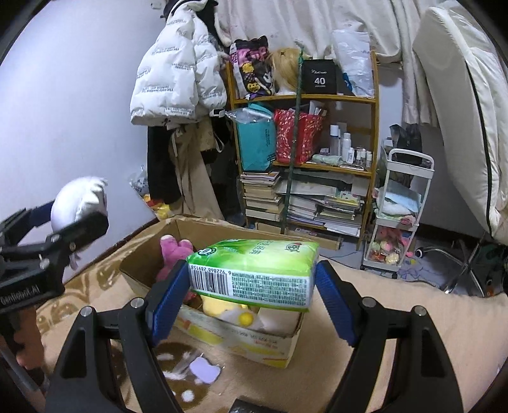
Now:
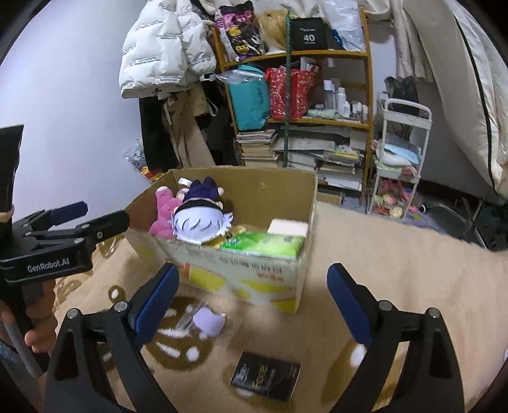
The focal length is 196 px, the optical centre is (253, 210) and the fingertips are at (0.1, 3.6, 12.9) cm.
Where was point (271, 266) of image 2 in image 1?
[268, 339]
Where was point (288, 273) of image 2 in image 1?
[283, 344]
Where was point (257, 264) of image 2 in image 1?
[255, 336]
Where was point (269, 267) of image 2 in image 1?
[266, 339]
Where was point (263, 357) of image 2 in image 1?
[254, 405]
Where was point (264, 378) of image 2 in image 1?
out of view
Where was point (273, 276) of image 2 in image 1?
[268, 344]
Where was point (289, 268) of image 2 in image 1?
[284, 341]
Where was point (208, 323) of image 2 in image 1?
[203, 372]
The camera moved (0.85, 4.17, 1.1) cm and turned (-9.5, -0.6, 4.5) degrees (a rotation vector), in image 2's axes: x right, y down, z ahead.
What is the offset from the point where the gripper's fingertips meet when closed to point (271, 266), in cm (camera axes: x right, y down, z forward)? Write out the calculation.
Match in image 1: (268, 339)
Lens distortion: too large to triangulate
Estimated depth: about 15.1 cm
Right of the camera = (x - centre x) * depth / focal length = (271 - 253) * 15.1 / 196 = 1.4 cm
Down from the camera = (y - centre y) * depth / focal length = (266 - 210) * 15.1 / 196 = 4.3 cm
From the fingertips = (right, down, depth) - fingertips = (1.4, 4.3, 15.1) - (0.1, 3.6, 12.9) = (1.3, 0.7, 2.2) cm
Would the fingertips close on that exact spot? no
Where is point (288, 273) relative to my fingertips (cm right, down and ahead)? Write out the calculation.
Match in image 1: (283, 344)
Lens distortion: too large to triangulate
Estimated depth: about 15.1 cm
Right of the camera: about 2.9 cm
Down from the camera: about 5.0 cm
From the fingertips = (right, down, depth) - fingertips = (2.9, 5.0, 15.1) - (0.1, 3.6, 12.9) = (2.8, 1.4, 2.2) cm
Would the fingertips close on that exact spot? no
